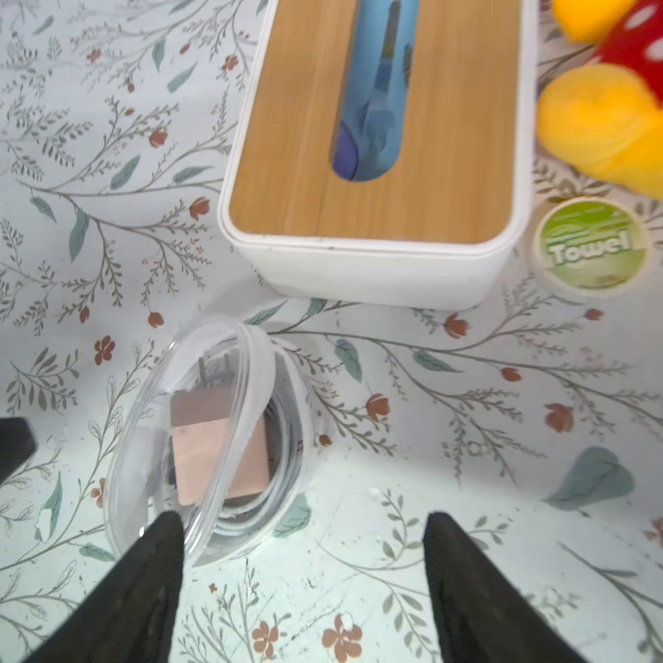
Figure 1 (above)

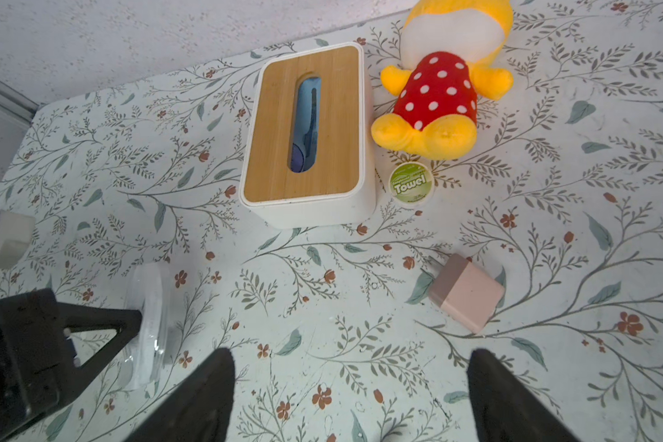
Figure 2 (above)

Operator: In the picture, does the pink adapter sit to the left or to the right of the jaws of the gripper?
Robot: Right
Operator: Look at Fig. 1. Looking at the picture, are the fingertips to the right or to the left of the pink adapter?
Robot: Right
